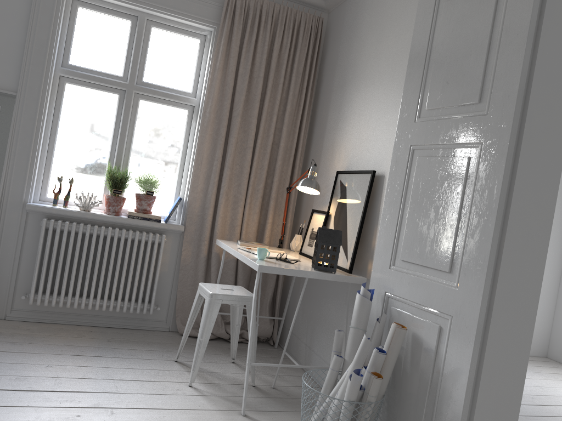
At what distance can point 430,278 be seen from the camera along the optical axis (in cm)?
212

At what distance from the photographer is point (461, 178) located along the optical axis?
2.05m

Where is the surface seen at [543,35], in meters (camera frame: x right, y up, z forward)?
(1.01, 0.67, 1.88)

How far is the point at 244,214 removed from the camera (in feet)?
12.3

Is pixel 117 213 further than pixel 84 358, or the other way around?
pixel 117 213

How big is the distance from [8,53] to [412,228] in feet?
9.51

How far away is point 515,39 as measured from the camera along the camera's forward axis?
1.91 m

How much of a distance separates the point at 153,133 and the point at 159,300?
128 centimetres

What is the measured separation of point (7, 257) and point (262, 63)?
7.52 ft

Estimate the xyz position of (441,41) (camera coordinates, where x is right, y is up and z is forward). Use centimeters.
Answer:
(75, 78, 226)

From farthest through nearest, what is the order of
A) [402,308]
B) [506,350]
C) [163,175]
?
1. [163,175]
2. [402,308]
3. [506,350]

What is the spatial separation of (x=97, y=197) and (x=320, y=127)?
1.78 meters

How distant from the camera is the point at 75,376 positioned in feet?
8.64

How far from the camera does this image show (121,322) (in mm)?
3624

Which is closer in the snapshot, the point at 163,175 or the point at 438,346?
the point at 438,346

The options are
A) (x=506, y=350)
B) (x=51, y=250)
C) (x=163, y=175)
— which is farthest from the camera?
(x=163, y=175)

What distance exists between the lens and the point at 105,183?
3634mm

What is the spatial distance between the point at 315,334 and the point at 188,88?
2.10m

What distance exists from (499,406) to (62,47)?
3.45m

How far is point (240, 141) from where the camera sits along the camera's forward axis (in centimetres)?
375

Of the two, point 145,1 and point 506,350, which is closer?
point 506,350

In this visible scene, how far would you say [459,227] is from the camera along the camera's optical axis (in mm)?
2026

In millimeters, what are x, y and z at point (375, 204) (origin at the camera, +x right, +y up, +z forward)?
(550, 24, 2843)
